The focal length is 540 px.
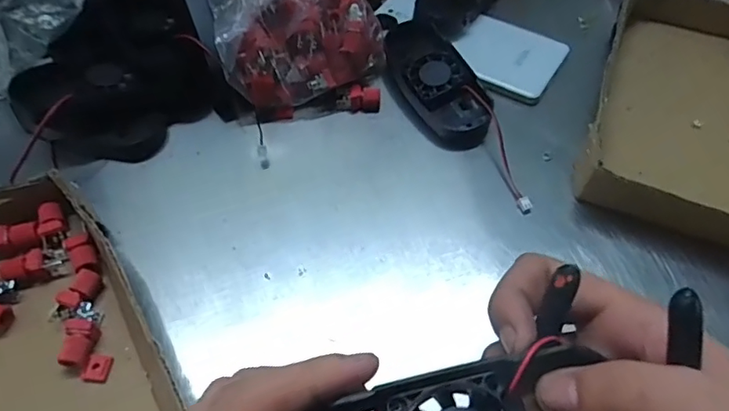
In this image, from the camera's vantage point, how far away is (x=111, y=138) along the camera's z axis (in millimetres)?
381

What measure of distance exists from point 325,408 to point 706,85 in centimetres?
40.2

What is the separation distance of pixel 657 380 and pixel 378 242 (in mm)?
197

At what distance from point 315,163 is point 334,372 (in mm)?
225

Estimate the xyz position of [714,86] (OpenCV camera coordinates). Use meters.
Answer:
(0.268, -0.091, 0.412)

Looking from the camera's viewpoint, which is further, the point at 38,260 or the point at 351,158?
the point at 351,158

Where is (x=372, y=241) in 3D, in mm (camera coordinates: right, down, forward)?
(5, 23, 338)

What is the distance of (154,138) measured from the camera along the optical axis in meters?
0.395

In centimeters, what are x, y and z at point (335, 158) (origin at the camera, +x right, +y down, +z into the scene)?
(-2.1, -3.4, 38.6)

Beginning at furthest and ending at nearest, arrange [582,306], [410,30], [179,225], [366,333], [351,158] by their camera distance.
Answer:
1. [410,30]
2. [351,158]
3. [179,225]
4. [366,333]
5. [582,306]

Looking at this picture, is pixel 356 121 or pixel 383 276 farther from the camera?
pixel 356 121

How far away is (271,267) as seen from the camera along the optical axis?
327 millimetres

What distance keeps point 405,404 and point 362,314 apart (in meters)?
0.138

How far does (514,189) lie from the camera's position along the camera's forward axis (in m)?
0.358

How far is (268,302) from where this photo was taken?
0.312m

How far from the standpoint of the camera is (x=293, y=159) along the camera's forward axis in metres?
0.386

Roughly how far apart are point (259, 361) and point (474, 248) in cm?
14.5

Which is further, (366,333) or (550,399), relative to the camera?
(366,333)

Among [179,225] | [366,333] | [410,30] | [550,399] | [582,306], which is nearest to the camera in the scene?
[550,399]

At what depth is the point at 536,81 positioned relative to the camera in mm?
413

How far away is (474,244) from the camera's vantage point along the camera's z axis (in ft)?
1.103

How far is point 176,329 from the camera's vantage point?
0.954 feet

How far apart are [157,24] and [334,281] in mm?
242
